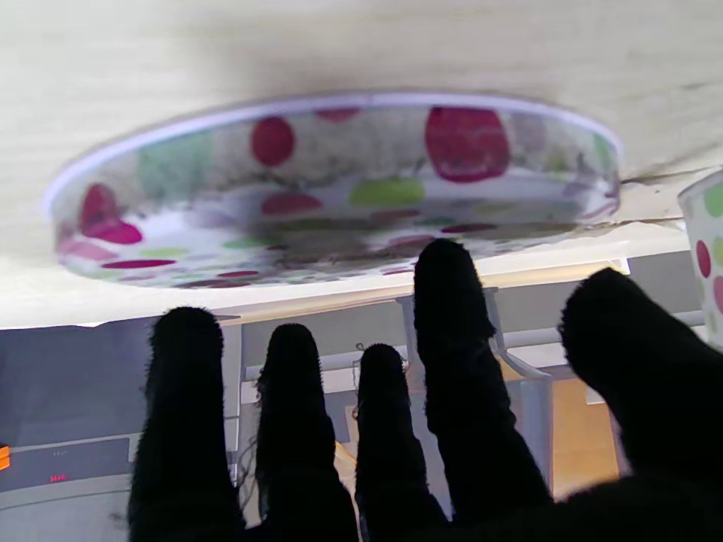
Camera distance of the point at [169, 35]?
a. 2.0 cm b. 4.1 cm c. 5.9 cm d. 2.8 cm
b
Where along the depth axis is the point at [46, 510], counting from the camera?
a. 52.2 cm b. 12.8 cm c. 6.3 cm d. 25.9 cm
a
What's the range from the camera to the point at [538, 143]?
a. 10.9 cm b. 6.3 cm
b
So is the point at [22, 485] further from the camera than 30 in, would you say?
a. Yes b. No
b
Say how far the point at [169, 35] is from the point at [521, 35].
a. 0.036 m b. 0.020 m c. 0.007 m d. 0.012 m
a
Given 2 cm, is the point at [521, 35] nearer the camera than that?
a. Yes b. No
b
